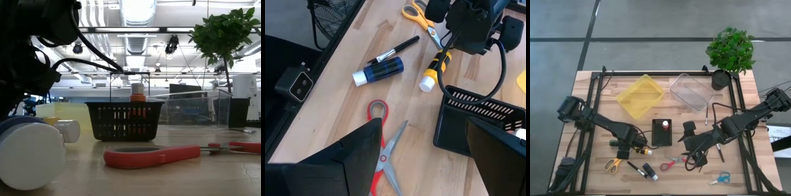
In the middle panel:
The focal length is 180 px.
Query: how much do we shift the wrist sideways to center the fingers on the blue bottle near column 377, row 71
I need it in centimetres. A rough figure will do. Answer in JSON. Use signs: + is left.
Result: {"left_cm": 8}
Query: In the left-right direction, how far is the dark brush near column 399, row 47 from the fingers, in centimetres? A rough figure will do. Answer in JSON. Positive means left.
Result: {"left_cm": 4}
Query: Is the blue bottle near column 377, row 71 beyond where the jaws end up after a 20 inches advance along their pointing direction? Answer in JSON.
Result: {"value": false}
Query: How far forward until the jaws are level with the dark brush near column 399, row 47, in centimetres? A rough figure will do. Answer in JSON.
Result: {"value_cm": 31}
